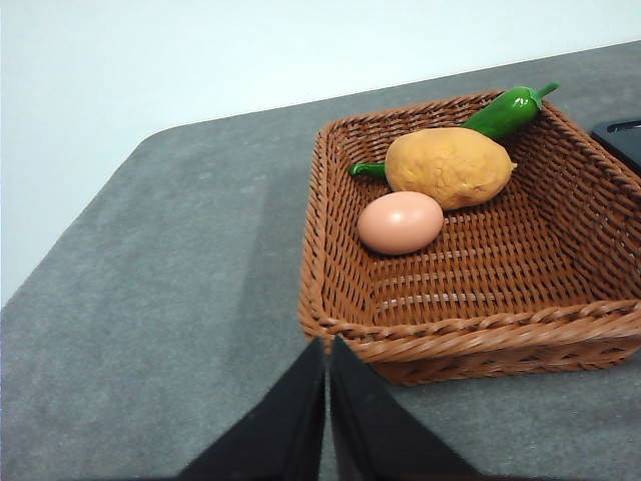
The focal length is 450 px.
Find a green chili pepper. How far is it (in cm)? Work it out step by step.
Pixel: (510, 111)
Edges: (502, 93), (523, 124)
Span in the image = √((523 − 502)² + (124 − 93)²) = 37 px
Real span ≈ 3.1 cm
Distance = focal length × real span ÷ span in the image = 450 × 3.1 ÷ 37 = 37.7 cm
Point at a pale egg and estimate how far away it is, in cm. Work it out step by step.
Pixel: (401, 221)
Edges: (358, 223), (443, 223)
Span in the image = 443 − 358 = 85 px
Real span ≈ 5.8 cm
Distance = focal length × real span ÷ span in the image = 450 × 5.8 ÷ 85 = 30.7 cm
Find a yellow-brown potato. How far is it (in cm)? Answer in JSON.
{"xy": [450, 166], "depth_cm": 32.1}
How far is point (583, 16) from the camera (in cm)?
65.7
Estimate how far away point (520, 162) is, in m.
0.377
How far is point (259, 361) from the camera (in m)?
0.277
